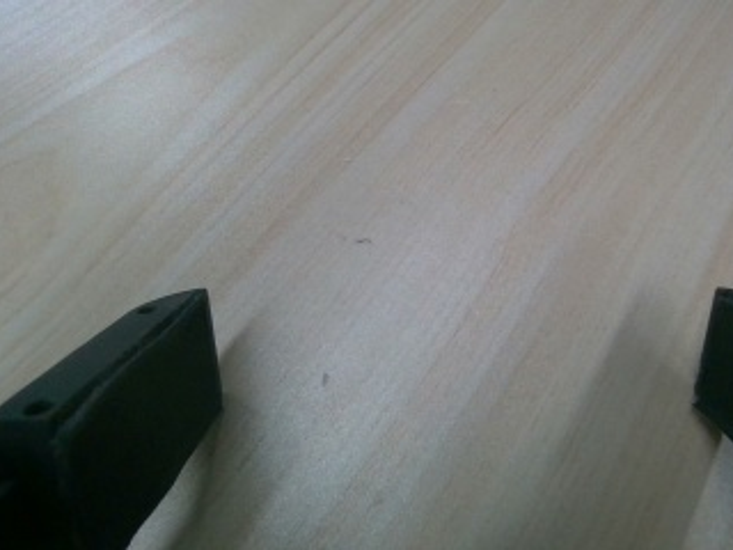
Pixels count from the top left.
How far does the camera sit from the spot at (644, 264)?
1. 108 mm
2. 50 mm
1
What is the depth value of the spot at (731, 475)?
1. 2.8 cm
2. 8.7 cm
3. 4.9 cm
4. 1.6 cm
2
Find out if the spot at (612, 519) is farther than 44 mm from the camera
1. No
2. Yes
2
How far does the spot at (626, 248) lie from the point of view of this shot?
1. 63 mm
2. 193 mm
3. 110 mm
3
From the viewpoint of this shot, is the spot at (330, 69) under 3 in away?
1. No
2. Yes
1
